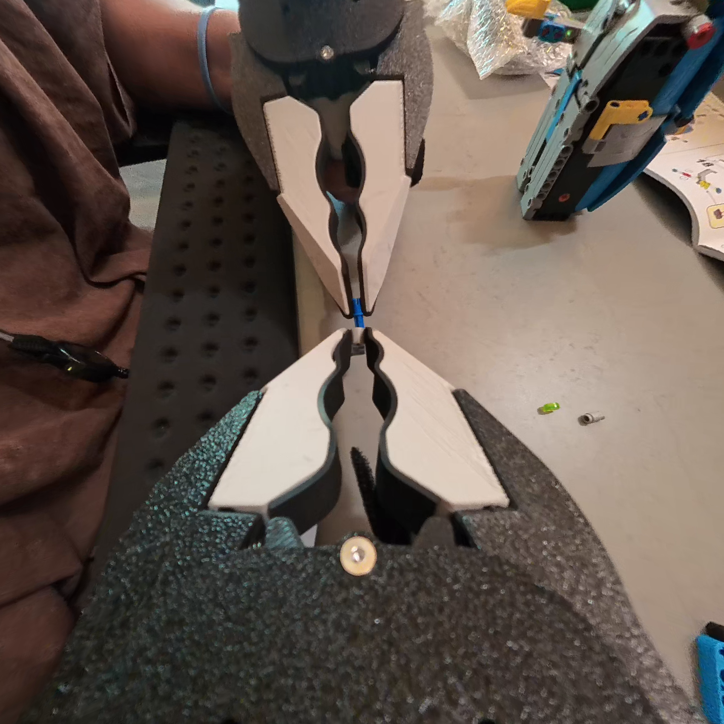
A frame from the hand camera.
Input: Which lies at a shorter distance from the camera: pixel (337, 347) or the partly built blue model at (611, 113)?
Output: Pixel (337, 347)
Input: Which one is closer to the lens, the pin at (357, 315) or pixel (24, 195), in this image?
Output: The pin at (357, 315)
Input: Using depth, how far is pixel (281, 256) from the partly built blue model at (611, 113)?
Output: About 21.0 cm
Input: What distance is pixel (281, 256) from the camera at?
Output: About 21.6 cm
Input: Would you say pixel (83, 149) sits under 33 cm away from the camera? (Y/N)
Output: Y
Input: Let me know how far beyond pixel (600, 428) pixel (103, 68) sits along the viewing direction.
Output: About 5.2 cm
